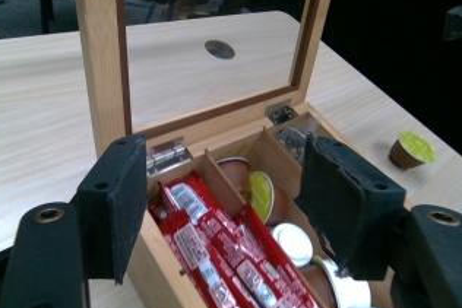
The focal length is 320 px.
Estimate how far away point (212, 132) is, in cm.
26.5
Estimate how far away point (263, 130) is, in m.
0.290
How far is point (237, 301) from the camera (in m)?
0.188
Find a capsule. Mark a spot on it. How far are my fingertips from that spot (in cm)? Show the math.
Where the fingertips would meet: pixel (225, 164), depth: about 11.4 cm
Capsule: pixel (413, 149), depth: about 41.0 cm
Forward = object depth - fingertip depth = 41.0 - 11.4 = 29.6 cm
Right of the fingertips: about 26.9 cm
Down from the fingertips: about 0.1 cm
Straight-line distance = sqrt(forward^2 + right^2 + down^2) = sqrt(29.6^2 + 26.9^2 + 0.1^2) = 40.0 cm
